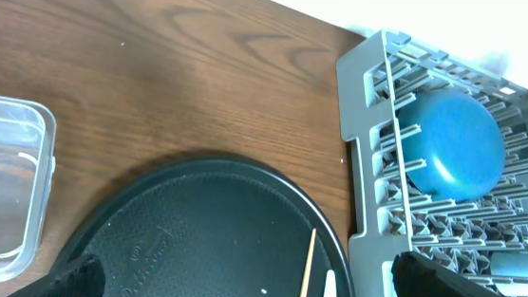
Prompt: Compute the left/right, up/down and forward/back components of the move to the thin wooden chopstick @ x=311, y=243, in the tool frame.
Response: 0.085 m to the right; 0.216 m down; 0.258 m forward

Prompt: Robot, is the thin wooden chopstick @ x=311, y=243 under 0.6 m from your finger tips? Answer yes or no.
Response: yes

